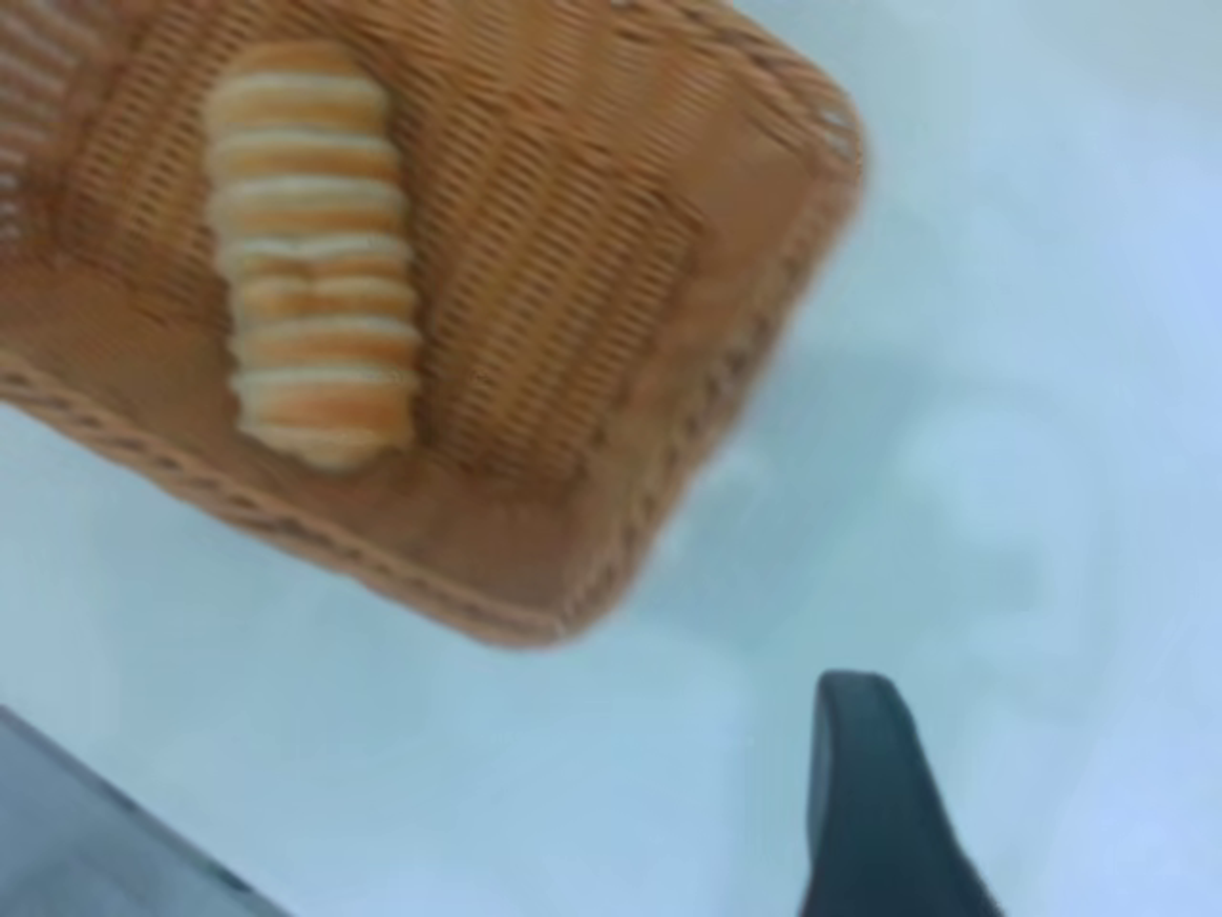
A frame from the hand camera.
the bread at (316, 247) - width	2.5 inches.
longest extent of the bread at (316, 247)	5.7 inches.
lens-to-bread at (316, 247) distance	14.9 inches.
